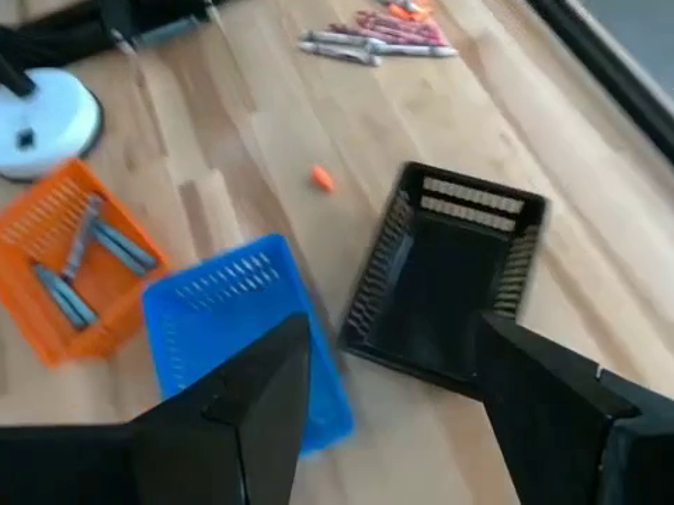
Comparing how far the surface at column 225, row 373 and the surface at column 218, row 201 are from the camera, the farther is the surface at column 218, row 201.
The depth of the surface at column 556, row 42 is 44 centimetres.
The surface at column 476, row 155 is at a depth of 41 centimetres.
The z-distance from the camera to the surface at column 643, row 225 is 36 centimetres.
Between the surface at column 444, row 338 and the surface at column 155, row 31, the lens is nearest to the surface at column 444, row 338.
